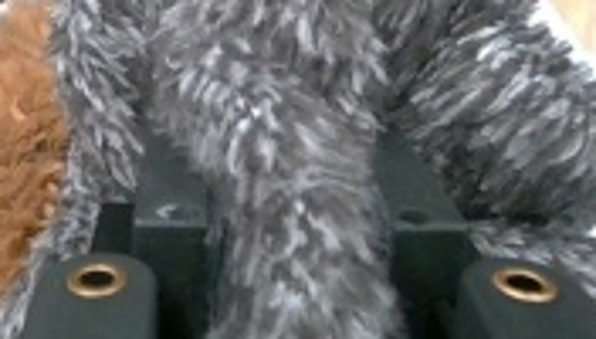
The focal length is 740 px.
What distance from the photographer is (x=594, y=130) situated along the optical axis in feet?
0.330

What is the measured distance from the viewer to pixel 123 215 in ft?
0.288

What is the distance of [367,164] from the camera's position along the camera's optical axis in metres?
0.086

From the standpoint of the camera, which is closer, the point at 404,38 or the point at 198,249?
the point at 198,249

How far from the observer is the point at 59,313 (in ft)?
0.213

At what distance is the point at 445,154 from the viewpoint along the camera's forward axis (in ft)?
0.348

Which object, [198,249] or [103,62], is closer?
[198,249]

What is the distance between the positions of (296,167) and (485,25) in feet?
0.160

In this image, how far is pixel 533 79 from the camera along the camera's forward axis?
103 millimetres

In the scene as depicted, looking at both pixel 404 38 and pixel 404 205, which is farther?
pixel 404 38

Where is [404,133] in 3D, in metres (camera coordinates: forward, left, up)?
(0.110, -0.015, 0.005)

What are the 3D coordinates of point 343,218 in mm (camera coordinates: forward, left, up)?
(78, -4, -5)

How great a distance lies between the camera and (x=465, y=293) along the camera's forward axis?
74 millimetres

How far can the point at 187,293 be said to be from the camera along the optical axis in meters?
0.078

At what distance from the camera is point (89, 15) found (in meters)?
0.101

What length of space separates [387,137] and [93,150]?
0.039 m

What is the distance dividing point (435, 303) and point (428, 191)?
1.3cm

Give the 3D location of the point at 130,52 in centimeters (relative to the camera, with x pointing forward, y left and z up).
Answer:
(9.9, 2.3, 1.6)
